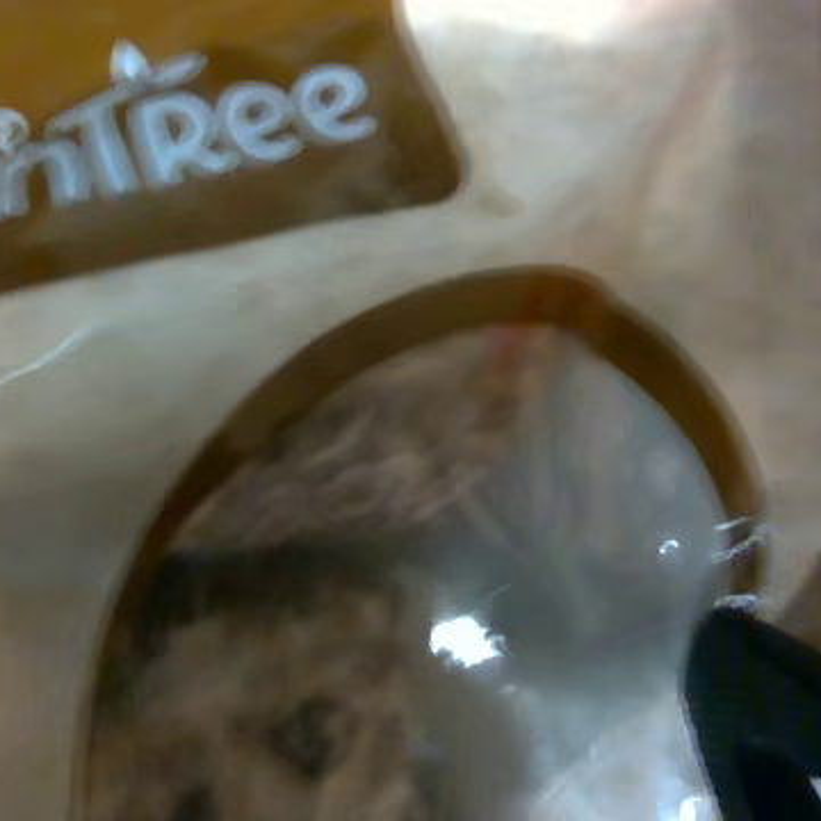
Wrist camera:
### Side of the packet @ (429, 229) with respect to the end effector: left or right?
The packet @ (429, 229)? right.

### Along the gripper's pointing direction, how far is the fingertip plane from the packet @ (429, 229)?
Close to 1.3 centimetres.

